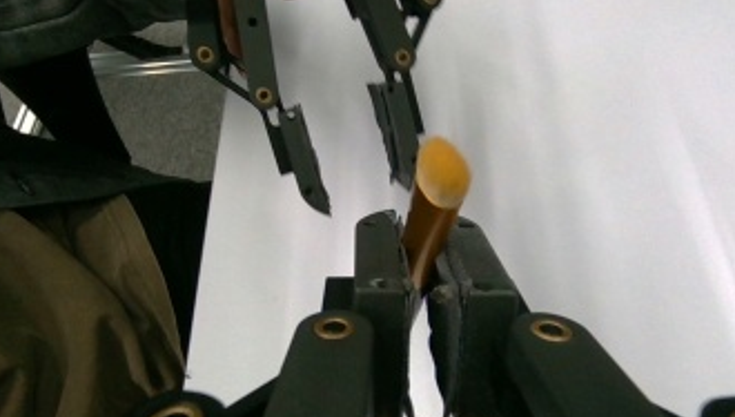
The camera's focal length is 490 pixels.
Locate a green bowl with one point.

I don't see a green bowl.

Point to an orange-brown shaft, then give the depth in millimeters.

430,219, 83 millimetres

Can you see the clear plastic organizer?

No.

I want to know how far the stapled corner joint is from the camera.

I can't see the stapled corner joint here.

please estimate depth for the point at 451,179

Approximately 76 millimetres.

